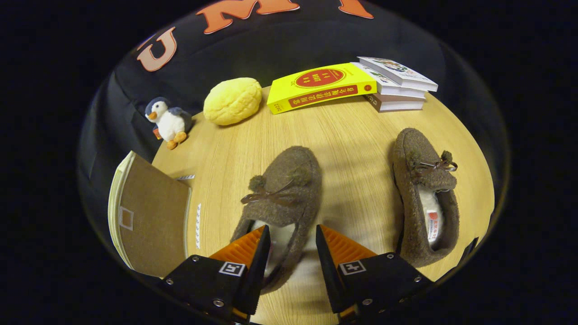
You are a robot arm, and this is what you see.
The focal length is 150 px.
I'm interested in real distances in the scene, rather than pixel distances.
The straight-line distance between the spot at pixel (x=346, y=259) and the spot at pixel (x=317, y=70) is 486 mm.
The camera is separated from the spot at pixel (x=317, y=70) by 344 mm.
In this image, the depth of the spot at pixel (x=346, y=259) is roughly 80 mm.
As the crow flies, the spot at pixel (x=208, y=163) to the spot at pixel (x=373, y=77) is 468 mm.
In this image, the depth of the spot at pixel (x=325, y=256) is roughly 89 mm.
